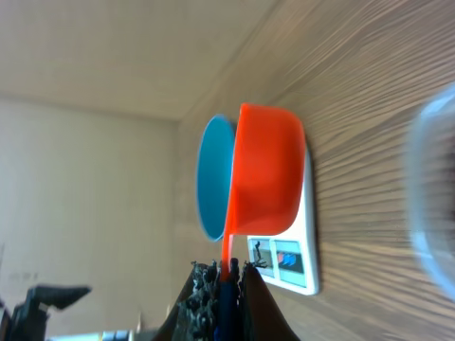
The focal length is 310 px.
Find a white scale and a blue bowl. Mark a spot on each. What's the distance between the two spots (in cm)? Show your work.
White scale: pixel (288, 249), depth ≈ 38.3 cm
Blue bowl: pixel (216, 150), depth ≈ 47.8 cm
Gap in the image plane ≈ 16.1 cm
Depth gap = 47.8 - 38.3 = 9.5 cm
Straight-line distance = √(gap in the image plane² + depth gap²) = √(16.1² + 9.5²) = 18.7 cm
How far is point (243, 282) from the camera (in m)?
0.079
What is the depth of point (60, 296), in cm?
48.3
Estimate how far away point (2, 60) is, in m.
0.725
